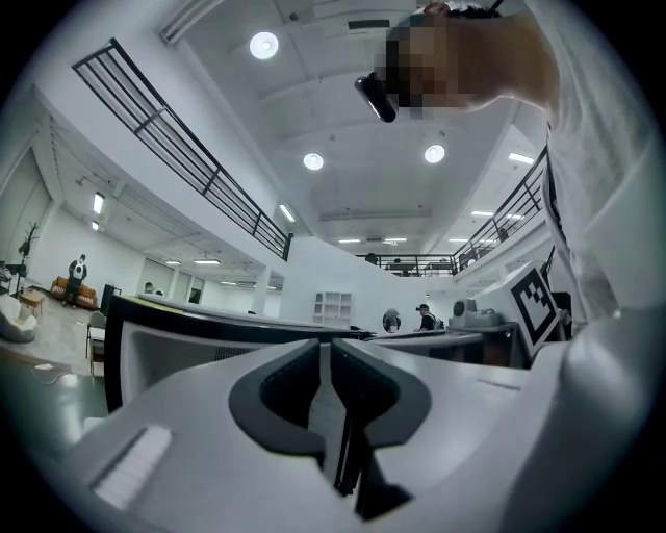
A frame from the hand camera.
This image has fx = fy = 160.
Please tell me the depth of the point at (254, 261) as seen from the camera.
4218 mm

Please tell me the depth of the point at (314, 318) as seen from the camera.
4888 mm

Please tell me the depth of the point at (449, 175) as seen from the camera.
4451 mm

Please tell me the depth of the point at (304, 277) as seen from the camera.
5445 mm

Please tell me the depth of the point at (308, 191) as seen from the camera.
6140 mm

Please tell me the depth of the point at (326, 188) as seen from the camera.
5998 mm

